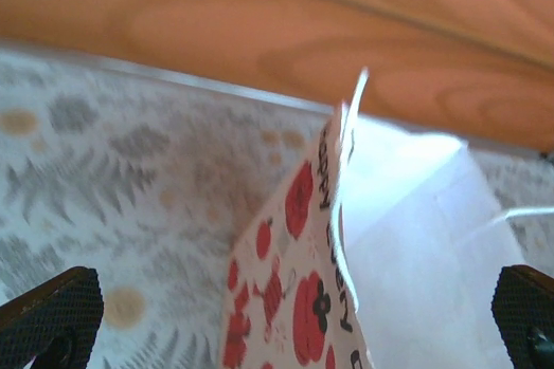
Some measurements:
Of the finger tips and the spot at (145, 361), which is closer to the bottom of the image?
The spot at (145, 361).
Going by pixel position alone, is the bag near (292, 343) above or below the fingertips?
Below.
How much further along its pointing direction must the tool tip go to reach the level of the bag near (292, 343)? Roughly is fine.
11cm.
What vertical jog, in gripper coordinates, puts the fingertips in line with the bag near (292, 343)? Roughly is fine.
Down 16cm.
